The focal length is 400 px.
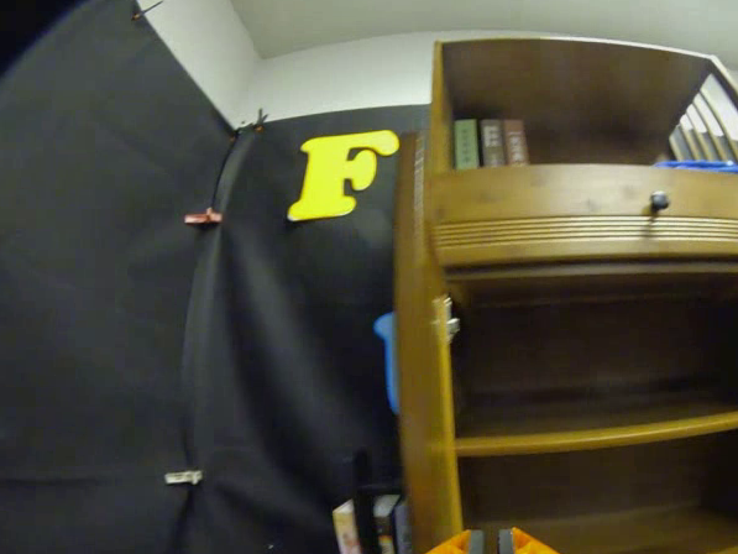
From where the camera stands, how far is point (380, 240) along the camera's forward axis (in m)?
0.945

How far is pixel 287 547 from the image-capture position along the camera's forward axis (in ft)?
2.436

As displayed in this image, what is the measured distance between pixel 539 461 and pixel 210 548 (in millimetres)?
819

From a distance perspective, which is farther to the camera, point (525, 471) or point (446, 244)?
point (525, 471)

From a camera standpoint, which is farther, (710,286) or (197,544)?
(197,544)

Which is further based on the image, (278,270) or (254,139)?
(254,139)

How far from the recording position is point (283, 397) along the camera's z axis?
86.6 cm

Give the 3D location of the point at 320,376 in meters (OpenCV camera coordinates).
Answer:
(-0.116, 0.247, 0.866)

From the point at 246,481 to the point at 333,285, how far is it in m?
0.570

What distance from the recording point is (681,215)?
37.9 cm

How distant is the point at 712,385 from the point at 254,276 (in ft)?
3.672

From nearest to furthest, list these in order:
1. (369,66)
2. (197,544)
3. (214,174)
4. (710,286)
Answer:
(710,286)
(197,544)
(214,174)
(369,66)

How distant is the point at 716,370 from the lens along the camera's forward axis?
22.80 inches

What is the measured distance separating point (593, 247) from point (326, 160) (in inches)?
33.88

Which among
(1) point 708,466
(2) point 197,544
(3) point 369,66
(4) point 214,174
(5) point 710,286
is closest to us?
(5) point 710,286

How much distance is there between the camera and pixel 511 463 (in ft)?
2.257

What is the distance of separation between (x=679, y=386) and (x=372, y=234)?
2.651 feet

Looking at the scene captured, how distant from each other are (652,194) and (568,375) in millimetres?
476

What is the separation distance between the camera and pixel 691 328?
0.628m

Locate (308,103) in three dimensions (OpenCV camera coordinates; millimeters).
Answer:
(-330, -894, 1645)

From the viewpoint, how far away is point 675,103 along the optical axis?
665 mm

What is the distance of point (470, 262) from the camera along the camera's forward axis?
44.7cm

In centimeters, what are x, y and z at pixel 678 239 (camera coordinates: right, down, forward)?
(36.2, -7.0, 37.1)
